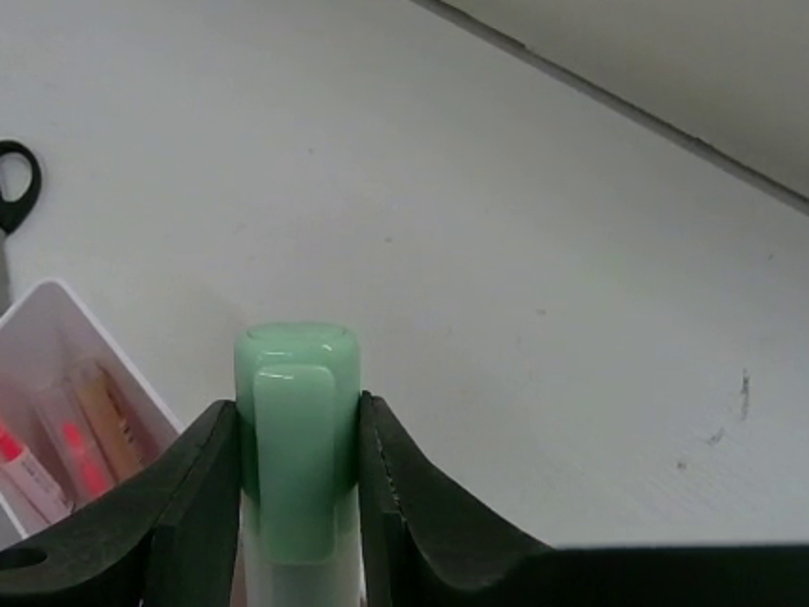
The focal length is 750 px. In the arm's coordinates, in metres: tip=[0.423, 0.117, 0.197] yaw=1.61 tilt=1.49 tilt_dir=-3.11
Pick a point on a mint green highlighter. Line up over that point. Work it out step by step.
Mint green highlighter: pixel (297, 370)
Going straight down, the gripper lands at: (302, 416)
Gap right in the image ≈ 0.000 m
Gap up in the image ≈ -0.001 m
Image right, in the arm's axes = (cos(yaw), sin(yaw)) = (cos(1.61), sin(1.61)) = (-0.039, 0.999)
Image up, in the arm's axes = (-sin(yaw), cos(yaw)) = (-0.999, -0.039)
Move = gap right · image right + gap up · image up = 0.000 · (-0.039, 0.999) + (-0.001) · (-0.999, -0.039) = (0.001, 0.000) m
New position = tip + move = (0.423, 0.117) + (0.001, 0.000) = (0.424, 0.117) m
Distance to move = √(0.001² + 0.000²) = 0.001 m
Lined up before the move (within 0.02 m)? 0.001 < 0.02, so yes
